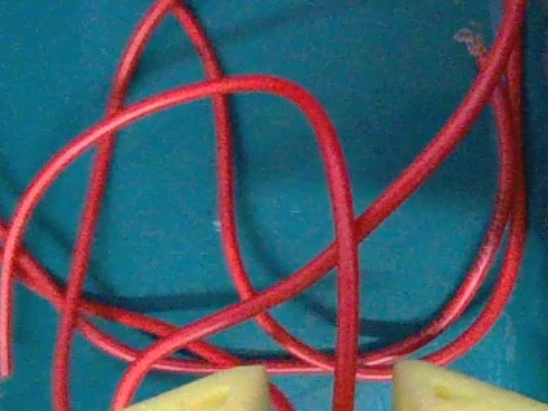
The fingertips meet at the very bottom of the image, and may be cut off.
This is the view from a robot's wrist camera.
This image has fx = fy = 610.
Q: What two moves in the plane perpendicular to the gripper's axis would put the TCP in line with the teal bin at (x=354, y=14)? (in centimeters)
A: right by 0.6; up by 4.4
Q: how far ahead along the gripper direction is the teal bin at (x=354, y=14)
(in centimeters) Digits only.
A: 6.7
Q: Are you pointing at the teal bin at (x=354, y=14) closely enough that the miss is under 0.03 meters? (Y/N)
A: N
